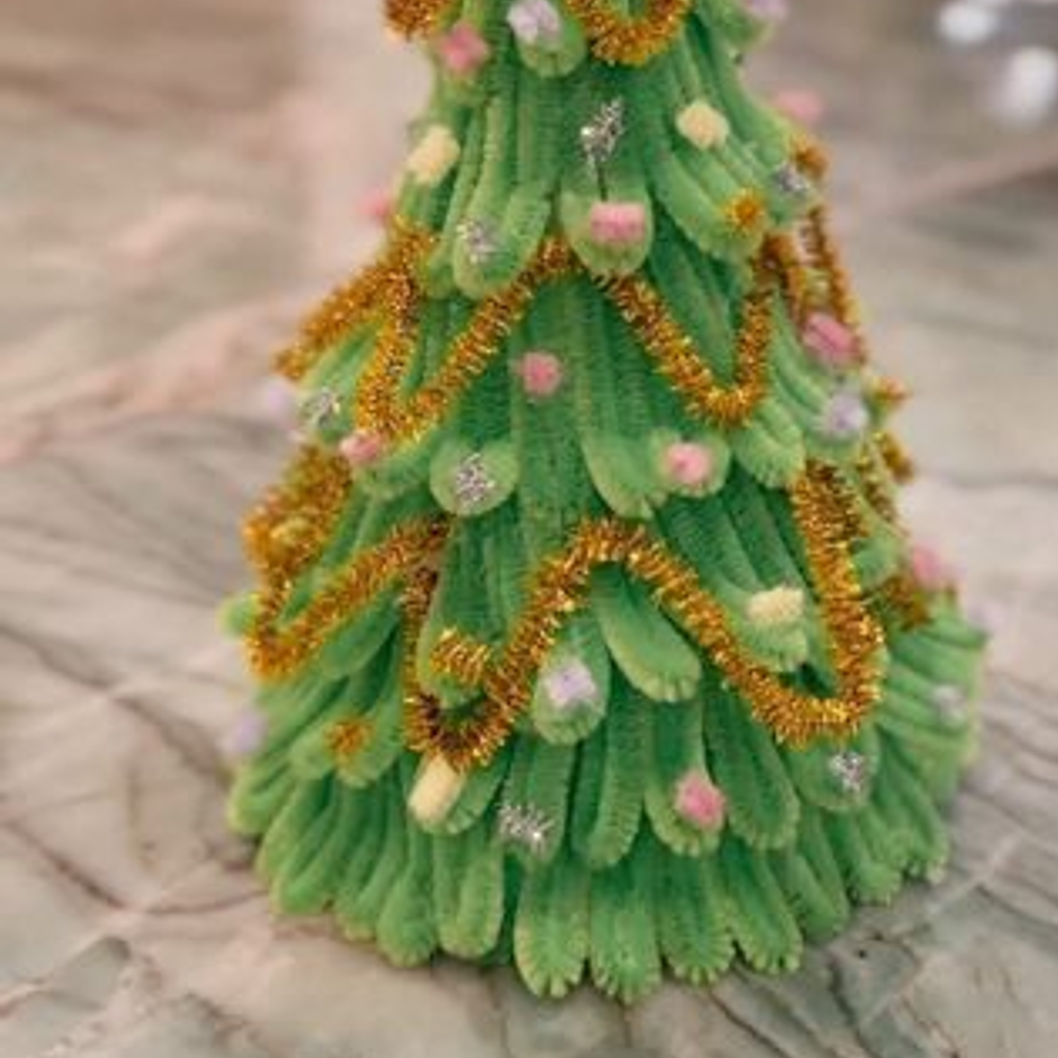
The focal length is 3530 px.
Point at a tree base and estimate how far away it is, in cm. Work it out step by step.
Location: (636, 885)
Opposite edges: (273, 898), (945, 824)
Size in the image = sqrt((945 - 273)^2 + (898 - 824)^2) = 676 px
True size: about 12.7 cm
Depth = focal length * true size / size in the image = 3530 * 12.7 / 676 = 66.3 cm
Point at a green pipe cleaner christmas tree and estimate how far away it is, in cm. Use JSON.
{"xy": [592, 448], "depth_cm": 65.1}
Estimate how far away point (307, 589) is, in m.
0.687
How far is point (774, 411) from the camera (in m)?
0.665
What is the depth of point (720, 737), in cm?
66.1
